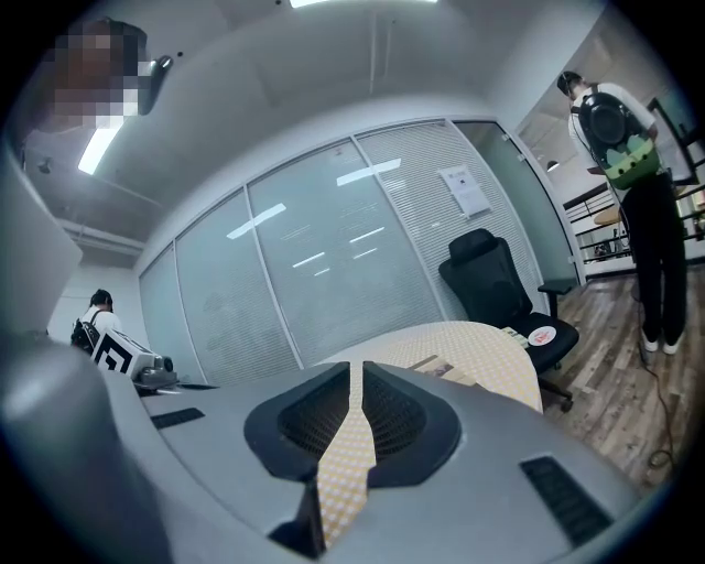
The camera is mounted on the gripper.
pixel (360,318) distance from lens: 111.9 cm
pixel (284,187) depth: 124.1 cm
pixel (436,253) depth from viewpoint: 111.9 cm
